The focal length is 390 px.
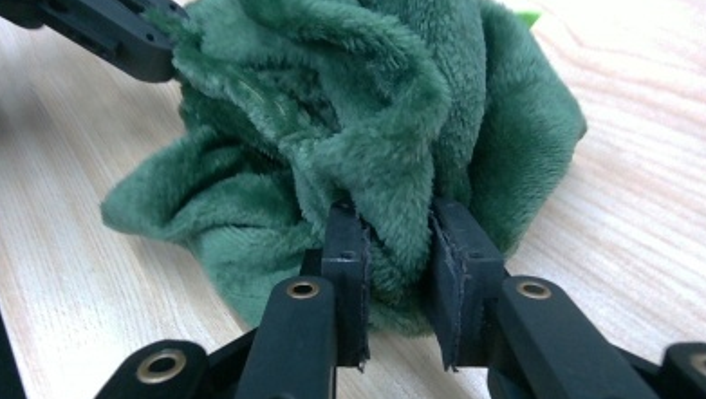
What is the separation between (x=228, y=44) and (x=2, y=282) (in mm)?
138

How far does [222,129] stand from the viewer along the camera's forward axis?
13.8 cm

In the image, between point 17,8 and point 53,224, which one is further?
point 53,224

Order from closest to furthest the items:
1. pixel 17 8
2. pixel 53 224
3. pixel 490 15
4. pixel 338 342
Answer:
pixel 338 342 < pixel 490 15 < pixel 17 8 < pixel 53 224

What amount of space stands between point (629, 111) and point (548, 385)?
13.7 cm

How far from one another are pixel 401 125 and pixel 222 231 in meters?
0.07

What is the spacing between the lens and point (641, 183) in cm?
13.2

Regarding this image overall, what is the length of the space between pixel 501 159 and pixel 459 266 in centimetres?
4.1

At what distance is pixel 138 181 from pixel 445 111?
10.0 cm

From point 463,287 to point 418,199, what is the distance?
0.02 m

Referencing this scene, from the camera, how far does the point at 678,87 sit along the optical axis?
14.7cm

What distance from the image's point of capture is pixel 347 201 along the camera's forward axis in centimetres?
9.3

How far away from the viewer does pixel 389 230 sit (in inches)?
3.29

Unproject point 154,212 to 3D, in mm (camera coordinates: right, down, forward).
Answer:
(-64, 4, 128)

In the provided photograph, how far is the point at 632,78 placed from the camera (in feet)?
0.50

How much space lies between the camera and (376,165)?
0.08 metres

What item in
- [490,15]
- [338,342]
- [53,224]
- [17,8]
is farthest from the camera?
[53,224]

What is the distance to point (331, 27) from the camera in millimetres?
83

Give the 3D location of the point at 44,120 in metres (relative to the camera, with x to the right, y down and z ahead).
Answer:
(-0.165, -0.042, 0.212)

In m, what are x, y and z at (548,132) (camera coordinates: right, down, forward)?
(0.054, -0.018, 0.106)

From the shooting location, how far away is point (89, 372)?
0.14 meters

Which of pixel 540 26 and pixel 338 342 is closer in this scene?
pixel 338 342

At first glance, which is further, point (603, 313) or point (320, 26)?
point (603, 313)
